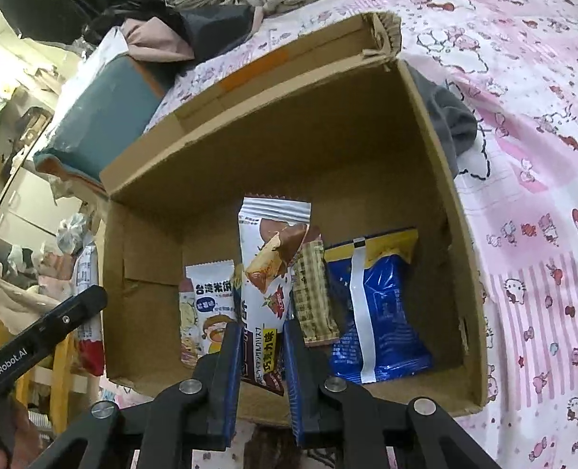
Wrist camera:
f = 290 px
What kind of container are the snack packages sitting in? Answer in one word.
Box
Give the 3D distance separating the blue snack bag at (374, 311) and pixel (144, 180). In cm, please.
21.5 cm
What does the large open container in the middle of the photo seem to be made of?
Brown cardboard
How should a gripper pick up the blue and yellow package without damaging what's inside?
Pinch it gently, without crushing
